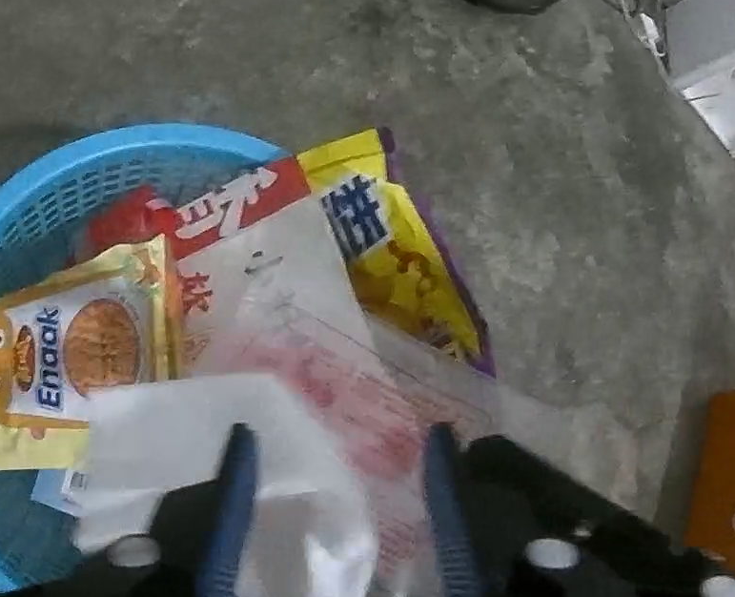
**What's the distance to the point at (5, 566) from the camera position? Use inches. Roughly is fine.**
7 inches

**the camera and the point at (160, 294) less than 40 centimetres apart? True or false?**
True

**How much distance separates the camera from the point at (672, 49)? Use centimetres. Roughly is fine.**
100 centimetres

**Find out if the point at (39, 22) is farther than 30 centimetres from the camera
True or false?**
True

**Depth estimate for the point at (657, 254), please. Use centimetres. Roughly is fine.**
82 centimetres

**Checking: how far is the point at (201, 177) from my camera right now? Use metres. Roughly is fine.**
0.27 metres

